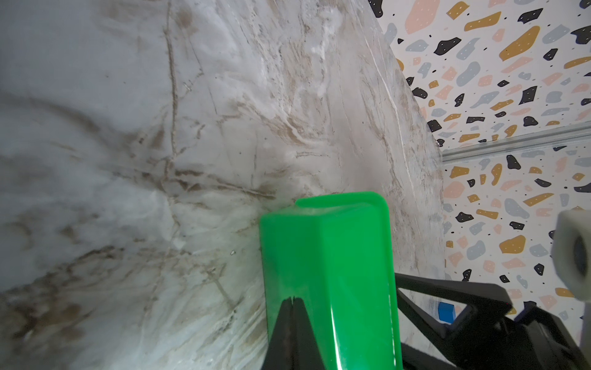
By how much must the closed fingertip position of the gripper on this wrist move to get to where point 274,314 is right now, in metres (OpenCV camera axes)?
(-0.012, 0.029, 0.055)

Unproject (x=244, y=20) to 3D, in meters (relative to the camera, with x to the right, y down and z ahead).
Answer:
(-0.039, -0.134, 0.170)

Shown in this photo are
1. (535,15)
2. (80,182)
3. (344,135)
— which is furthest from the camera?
(535,15)

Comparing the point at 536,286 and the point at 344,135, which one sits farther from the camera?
the point at 536,286

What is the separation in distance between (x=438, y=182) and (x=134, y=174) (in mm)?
751

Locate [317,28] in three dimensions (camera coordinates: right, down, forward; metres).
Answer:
(0.030, -0.181, 0.242)

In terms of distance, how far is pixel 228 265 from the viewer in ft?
0.472

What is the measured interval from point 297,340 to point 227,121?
5.33 inches

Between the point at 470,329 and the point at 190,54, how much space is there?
0.264 m

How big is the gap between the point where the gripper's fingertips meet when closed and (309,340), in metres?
0.026

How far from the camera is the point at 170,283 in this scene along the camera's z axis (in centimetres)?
11.9

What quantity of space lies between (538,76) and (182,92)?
70.7cm

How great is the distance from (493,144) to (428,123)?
0.223 meters

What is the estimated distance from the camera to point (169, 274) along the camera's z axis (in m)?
0.119

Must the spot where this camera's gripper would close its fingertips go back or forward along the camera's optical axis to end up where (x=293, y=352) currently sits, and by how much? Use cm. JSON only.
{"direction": "back", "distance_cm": 2.9}

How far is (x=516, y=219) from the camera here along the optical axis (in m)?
0.593

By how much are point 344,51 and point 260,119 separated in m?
0.192

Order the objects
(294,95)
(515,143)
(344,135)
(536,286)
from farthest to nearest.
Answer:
1. (515,143)
2. (536,286)
3. (344,135)
4. (294,95)

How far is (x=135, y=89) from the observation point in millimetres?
114

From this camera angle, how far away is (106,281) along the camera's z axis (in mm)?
100

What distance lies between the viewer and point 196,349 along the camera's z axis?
4.96 inches

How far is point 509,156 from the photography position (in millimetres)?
641

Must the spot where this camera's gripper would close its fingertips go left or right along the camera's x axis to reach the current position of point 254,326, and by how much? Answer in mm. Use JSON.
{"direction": "left", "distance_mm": 28}

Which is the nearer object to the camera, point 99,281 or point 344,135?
point 99,281

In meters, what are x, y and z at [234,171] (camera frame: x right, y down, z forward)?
(-0.043, -0.016, 0.153)

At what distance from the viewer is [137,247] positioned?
4.32 inches

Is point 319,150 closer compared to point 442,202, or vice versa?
point 319,150
